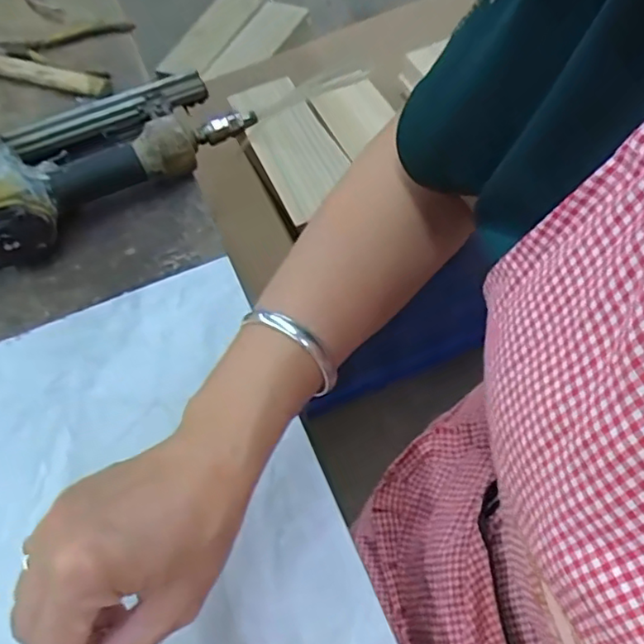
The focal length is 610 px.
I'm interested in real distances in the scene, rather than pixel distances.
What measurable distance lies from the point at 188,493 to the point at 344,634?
13.8 cm

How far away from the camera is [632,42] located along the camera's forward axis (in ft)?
0.586

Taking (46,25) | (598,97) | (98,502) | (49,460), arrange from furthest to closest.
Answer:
(46,25), (49,460), (98,502), (598,97)

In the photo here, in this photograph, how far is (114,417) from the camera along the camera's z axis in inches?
16.30

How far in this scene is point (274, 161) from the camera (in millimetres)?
815

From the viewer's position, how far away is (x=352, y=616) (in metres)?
0.348

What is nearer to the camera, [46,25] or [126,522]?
[126,522]

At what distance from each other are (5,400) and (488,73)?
38.1 cm

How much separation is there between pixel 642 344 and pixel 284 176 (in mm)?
726

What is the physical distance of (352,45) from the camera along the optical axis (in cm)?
101.0

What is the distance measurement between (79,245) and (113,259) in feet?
0.110

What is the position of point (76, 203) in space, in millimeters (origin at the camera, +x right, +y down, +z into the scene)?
(-207, -100, 499)

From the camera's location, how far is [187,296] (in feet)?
1.530

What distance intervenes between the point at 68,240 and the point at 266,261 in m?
0.368

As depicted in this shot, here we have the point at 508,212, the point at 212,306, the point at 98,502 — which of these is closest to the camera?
the point at 508,212

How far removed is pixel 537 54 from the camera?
22.7 centimetres

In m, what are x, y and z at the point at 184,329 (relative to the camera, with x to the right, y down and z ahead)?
(-0.104, 0.005, 0.455)

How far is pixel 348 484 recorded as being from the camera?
1057mm

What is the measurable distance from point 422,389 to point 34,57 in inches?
31.18

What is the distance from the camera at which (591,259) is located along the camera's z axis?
0.626 feet

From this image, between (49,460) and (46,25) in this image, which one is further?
(46,25)

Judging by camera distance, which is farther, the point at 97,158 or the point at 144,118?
the point at 144,118

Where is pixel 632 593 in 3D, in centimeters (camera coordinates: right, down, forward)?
(8.4, 7.4, 17.3)
